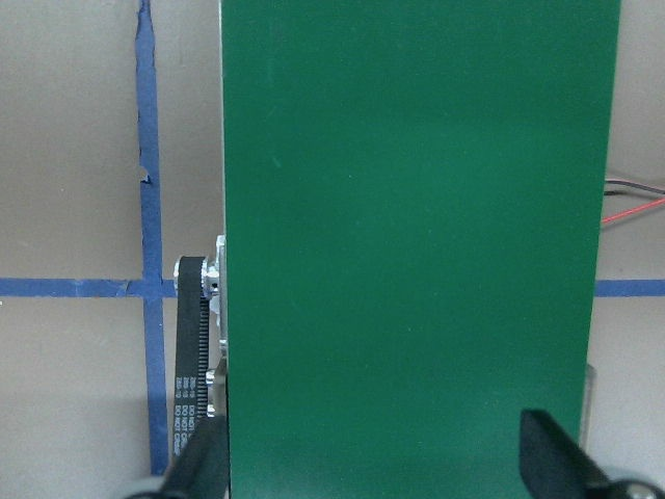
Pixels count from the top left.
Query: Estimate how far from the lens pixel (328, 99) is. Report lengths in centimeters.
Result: Along the camera's viewing axis, pixel (328, 99) is 18.1 centimeters out.
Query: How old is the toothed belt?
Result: Can't tell from the photo.
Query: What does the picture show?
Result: A large flat green surface with a black toothed belt beside it, over a beige surface marked with blue tape, with wires at the right and dark gripper tips at the bottom.
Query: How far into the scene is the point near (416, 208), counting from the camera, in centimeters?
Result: The point near (416, 208) lies at roughly 19.0 centimeters from the camera.
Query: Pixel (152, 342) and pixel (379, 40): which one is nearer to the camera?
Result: When pixel (152, 342) and pixel (379, 40) are compared by distance to the camera, the closer is pixel (379, 40).
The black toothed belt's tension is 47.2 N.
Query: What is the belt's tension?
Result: 47.2 N
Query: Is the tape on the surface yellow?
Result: No, it's blue.
